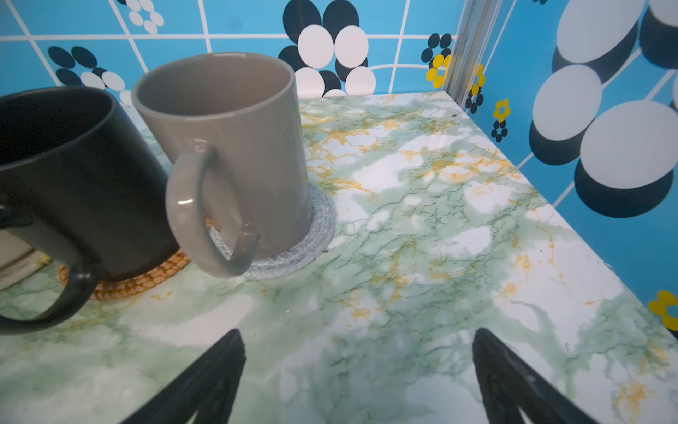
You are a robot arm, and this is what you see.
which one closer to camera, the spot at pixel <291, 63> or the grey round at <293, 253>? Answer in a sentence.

The nearer one is the grey round at <293, 253>.

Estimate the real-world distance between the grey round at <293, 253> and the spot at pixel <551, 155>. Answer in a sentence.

My estimate is 0.334 m.

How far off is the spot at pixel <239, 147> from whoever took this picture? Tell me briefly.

Somewhere near 0.116 m.

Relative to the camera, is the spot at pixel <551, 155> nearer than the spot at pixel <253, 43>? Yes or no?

yes

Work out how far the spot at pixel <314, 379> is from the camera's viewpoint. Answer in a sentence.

It's 0.145 m away.

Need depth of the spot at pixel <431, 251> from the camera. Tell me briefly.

Somewhere near 0.207 m.

